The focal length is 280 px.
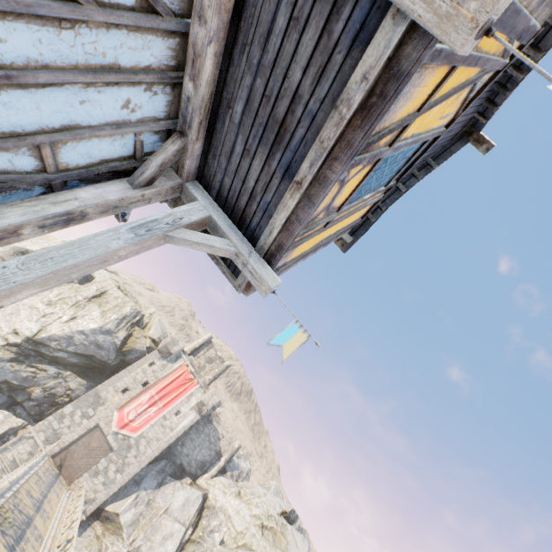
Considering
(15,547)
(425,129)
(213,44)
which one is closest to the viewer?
(213,44)

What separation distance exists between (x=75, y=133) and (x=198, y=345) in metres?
39.2

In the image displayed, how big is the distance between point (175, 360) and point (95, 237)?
32976 millimetres

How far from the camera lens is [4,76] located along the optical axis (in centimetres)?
200

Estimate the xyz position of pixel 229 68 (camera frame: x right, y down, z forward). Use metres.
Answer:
(-0.44, -1.96, 2.65)

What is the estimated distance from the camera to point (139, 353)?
32706mm

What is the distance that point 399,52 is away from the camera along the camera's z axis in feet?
5.80

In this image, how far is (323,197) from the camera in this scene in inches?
106

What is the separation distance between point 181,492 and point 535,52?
125ft

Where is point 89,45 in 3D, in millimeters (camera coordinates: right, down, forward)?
(-1474, -1821, 2218)

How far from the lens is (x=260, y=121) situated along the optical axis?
105 inches

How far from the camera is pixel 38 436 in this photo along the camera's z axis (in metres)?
24.9

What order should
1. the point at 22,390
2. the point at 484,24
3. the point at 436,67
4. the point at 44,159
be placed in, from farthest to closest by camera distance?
the point at 22,390
the point at 44,159
the point at 436,67
the point at 484,24

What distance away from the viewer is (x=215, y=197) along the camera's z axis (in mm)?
3688

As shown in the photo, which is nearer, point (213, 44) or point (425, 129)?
point (213, 44)

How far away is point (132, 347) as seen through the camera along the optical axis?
3285 centimetres

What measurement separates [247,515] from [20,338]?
28102mm

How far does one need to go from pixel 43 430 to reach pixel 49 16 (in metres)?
33.8

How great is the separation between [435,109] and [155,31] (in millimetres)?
2850

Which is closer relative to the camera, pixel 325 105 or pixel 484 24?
pixel 484 24

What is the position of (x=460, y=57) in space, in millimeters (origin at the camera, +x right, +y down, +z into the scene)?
(1443, -1710, 2217)

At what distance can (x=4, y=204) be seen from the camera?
8.60ft

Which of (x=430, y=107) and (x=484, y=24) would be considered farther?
(x=430, y=107)
